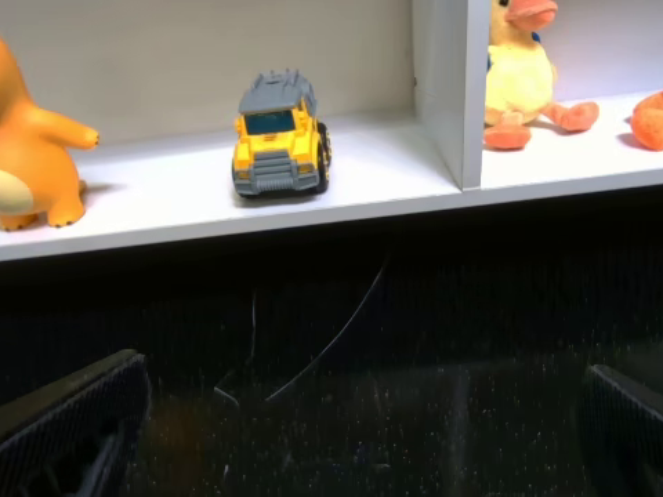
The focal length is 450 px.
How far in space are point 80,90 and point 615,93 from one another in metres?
0.521

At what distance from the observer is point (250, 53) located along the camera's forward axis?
16.90 inches

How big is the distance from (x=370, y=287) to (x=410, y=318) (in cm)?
4.9

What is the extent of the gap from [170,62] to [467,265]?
0.338 meters

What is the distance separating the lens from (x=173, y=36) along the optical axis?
1.378ft

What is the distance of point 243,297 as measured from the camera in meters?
0.379

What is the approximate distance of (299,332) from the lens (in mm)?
335

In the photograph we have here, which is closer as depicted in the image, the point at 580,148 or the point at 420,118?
the point at 580,148

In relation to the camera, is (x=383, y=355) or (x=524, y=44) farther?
(x=524, y=44)

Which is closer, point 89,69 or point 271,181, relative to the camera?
point 271,181

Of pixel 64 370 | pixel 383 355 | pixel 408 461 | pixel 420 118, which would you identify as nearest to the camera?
pixel 408 461

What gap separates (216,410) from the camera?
284 millimetres

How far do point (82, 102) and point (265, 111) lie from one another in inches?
10.11

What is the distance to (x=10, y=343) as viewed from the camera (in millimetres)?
368

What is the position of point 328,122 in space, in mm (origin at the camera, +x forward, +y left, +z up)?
(450, 3, 127)

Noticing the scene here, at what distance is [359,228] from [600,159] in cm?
21.6

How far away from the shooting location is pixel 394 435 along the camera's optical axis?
0.829ft

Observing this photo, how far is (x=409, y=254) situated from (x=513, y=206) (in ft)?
0.425

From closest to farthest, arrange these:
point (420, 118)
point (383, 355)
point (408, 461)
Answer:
point (408, 461) < point (383, 355) < point (420, 118)

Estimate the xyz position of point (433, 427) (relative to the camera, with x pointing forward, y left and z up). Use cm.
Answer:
(25.4, -5.8, -10.2)

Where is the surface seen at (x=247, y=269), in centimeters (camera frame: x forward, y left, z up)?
(41.3, 7.6, -2.0)

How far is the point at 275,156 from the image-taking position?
305mm

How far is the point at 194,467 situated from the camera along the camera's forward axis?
9.91 inches
